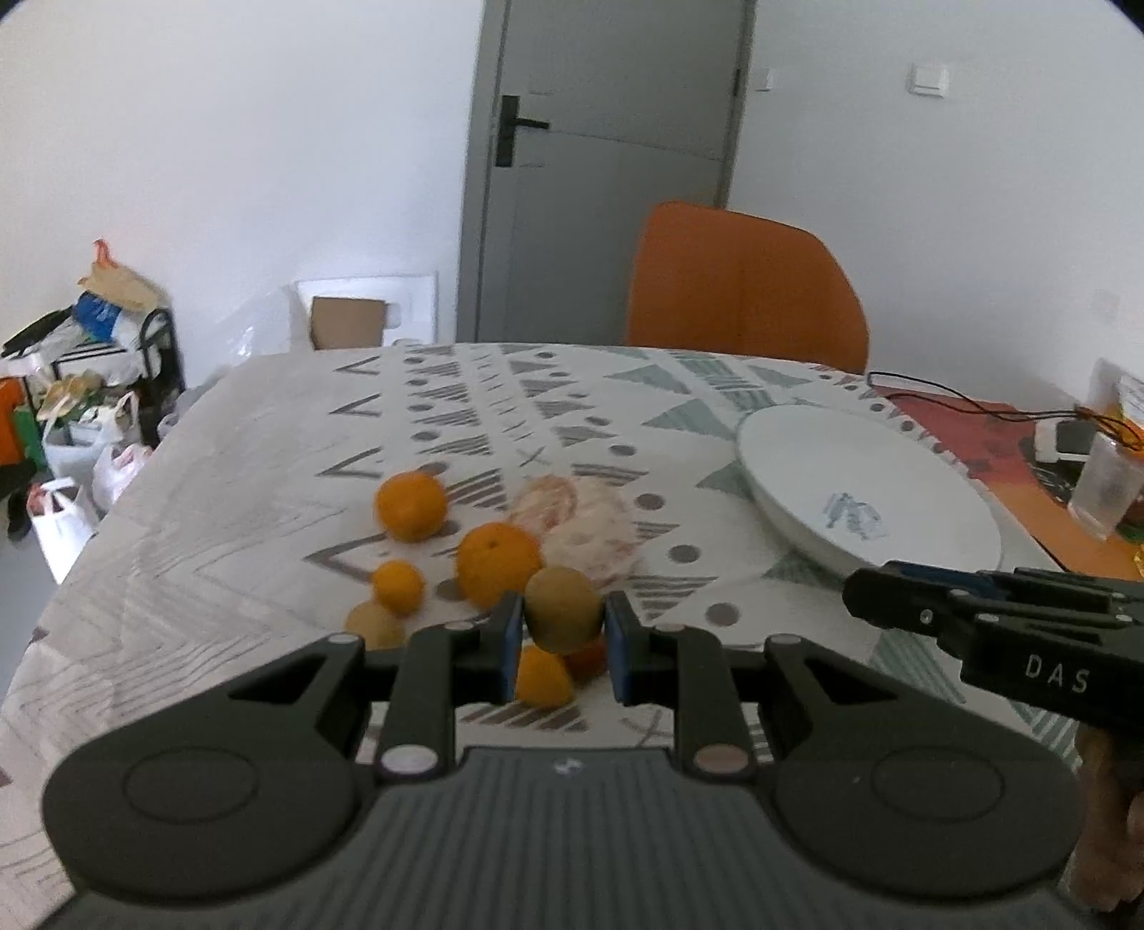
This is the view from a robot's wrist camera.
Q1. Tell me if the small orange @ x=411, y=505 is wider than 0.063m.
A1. no

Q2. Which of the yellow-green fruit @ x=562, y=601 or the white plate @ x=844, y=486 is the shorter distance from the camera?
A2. yellow-green fruit

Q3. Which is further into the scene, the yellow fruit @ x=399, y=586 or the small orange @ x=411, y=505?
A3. small orange

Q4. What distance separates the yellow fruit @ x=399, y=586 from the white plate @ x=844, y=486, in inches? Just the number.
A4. 12.2

